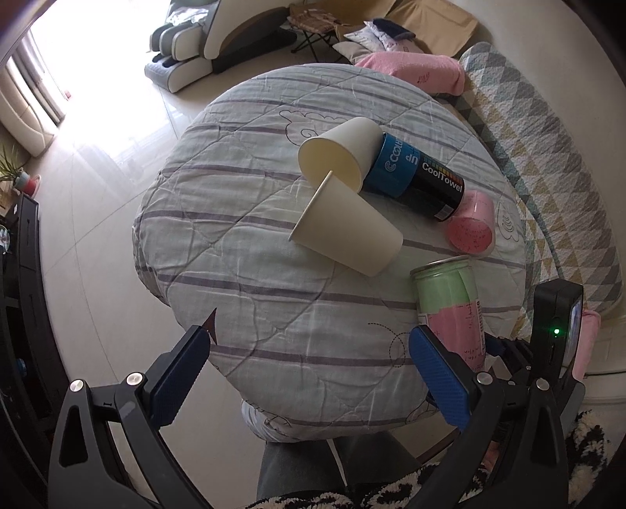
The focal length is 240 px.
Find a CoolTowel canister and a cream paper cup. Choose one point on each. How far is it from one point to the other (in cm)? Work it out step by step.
CoolTowel canister: pixel (403, 172), depth ≈ 22.0 cm
Cream paper cup: pixel (337, 225), depth ≈ 18.6 cm
Gap in the image plane ≈ 9.5 cm
Depth gap = 22.0 - 18.6 = 3.4 cm
Straight-line distance = sqrt(gap in the image plane^2 + depth gap^2) = sqrt(9.5^2 + 3.4^2) = 10.1 cm
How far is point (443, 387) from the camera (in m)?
0.07
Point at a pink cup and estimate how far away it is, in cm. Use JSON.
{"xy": [470, 230], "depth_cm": 22.6}
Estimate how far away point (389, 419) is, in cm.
20.1
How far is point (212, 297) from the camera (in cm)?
21.3
